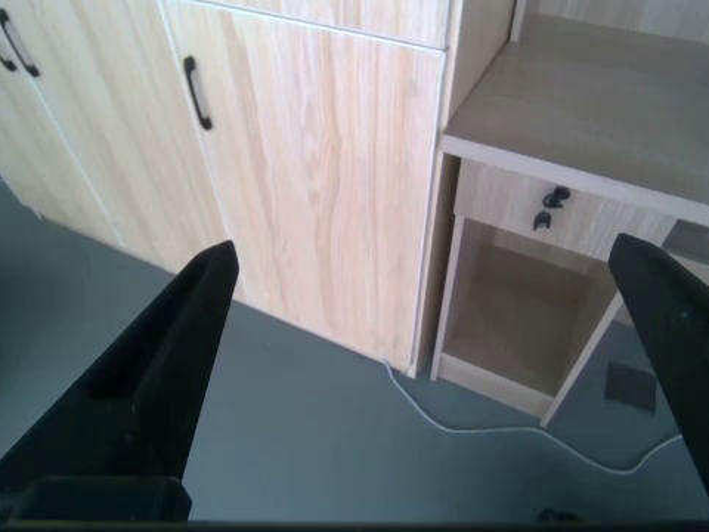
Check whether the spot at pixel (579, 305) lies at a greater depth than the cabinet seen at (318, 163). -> Yes
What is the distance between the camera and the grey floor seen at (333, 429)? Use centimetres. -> Approximately 105.2 cm
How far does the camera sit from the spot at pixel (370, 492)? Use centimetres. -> Approximately 97.2 cm
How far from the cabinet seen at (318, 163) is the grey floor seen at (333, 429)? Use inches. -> Approximately 23.2 in
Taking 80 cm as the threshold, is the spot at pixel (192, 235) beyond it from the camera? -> Yes
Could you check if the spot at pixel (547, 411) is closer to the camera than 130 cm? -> Yes
